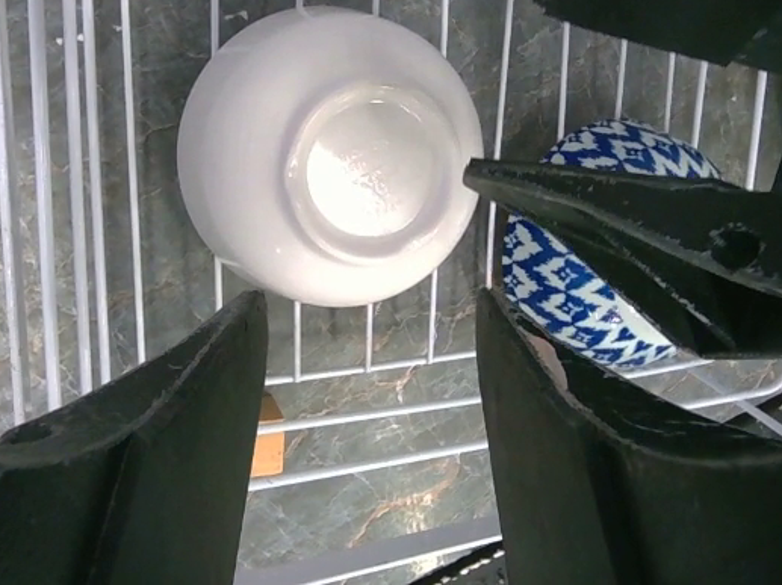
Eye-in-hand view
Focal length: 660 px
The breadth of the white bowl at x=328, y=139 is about 3.9 inches.
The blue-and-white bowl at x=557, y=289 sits 10.5 inches from the camera.
